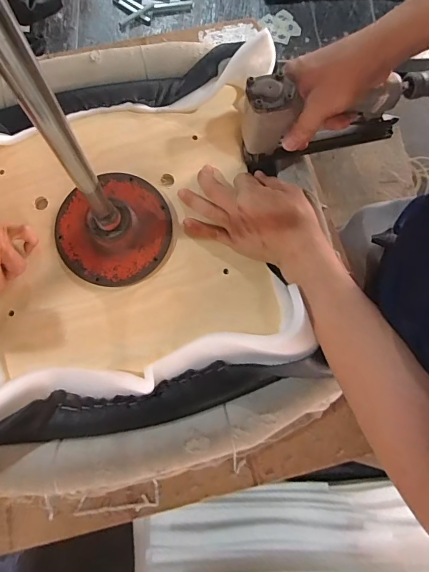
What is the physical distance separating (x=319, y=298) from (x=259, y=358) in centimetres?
9.7

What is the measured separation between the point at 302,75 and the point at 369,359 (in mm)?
282

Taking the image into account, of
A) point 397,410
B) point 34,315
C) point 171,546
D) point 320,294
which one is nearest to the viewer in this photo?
point 397,410

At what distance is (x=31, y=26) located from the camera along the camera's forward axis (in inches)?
31.57

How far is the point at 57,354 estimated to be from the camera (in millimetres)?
459

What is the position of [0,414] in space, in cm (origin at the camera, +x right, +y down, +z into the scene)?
(-22.8, 12.9, 41.7)

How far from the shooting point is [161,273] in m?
0.486

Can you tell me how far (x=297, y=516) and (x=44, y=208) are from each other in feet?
3.506

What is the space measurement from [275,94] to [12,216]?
0.358m

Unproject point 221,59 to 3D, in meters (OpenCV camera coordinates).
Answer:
(0.008, -0.318, 0.498)

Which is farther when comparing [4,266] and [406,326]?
[4,266]

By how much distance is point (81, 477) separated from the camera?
1.430 ft

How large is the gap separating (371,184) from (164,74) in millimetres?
1086

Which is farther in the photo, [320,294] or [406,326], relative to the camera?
[320,294]

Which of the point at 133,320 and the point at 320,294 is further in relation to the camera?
the point at 133,320

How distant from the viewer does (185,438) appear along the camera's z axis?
1.485ft

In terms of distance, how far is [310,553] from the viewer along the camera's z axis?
43.05 inches

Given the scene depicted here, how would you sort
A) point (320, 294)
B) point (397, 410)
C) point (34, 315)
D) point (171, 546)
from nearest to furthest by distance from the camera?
point (397, 410), point (320, 294), point (34, 315), point (171, 546)

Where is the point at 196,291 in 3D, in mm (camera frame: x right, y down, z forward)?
(-27, -1, 488)

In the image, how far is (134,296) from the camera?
477mm

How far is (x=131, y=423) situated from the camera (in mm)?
467

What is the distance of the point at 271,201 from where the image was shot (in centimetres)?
45.0

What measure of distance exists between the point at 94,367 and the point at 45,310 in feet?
0.298
